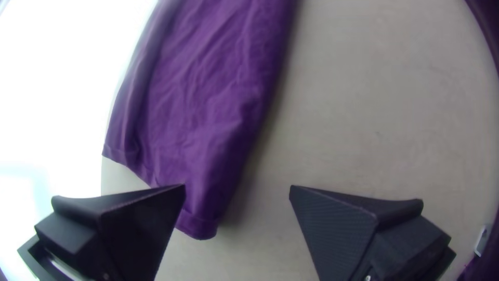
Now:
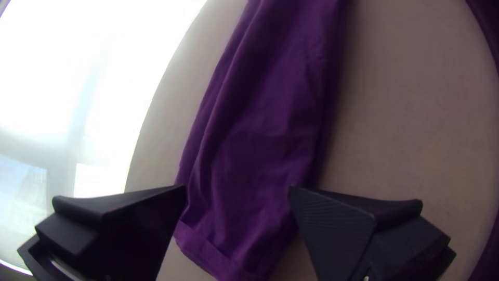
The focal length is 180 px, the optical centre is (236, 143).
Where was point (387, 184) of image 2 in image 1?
[294, 111]
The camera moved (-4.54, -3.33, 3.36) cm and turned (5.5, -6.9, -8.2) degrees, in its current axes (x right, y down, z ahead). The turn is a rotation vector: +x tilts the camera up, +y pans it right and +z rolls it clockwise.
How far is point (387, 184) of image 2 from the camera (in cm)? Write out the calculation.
Same point in image 1: (294, 111)
Lens distortion: too large to triangulate
Depth ≈ 9.1 cm
